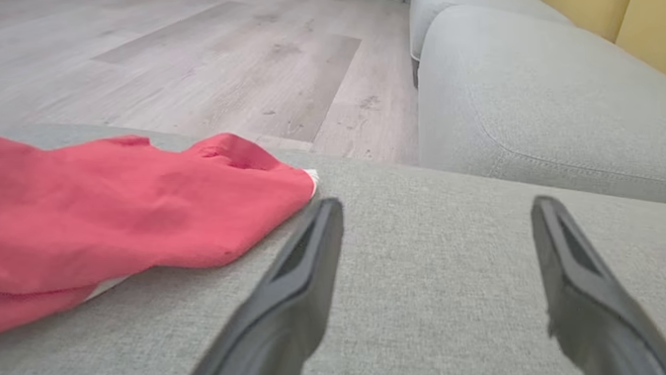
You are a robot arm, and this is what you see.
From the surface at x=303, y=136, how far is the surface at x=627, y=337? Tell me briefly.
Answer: Somewhere around 1.237 meters.
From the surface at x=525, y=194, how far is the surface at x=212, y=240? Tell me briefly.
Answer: Somewhere around 0.246 meters.
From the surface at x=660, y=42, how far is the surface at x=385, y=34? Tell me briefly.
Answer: Somewhere around 1.494 meters.
